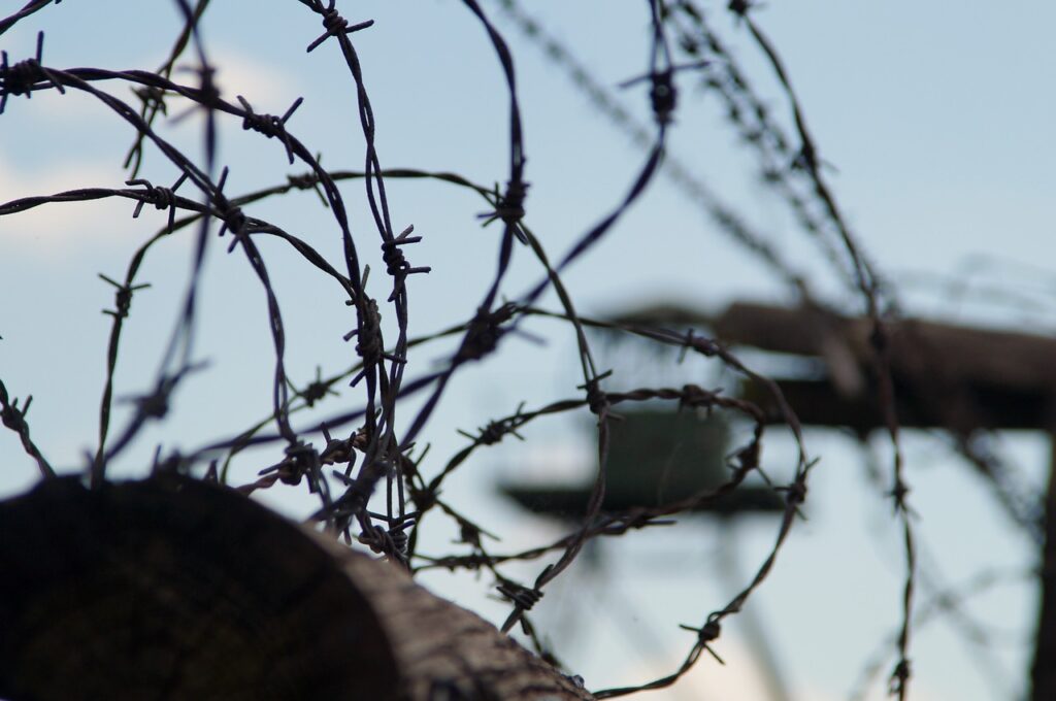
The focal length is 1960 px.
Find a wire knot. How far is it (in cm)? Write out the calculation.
Location: (399, 260)
Edges: (394, 299), (403, 229)
Size in the image = sqrt((403 - 394)^2 + (299 - 229)^2) = 71 px
Physical size: about 3.2 cm
Distance from the camera = focal length * physical size / size in the image = 1960 * 3.2 / 71 = 88.3 cm
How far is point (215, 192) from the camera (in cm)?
80.7
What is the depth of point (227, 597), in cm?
73.0
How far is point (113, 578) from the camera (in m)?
0.731
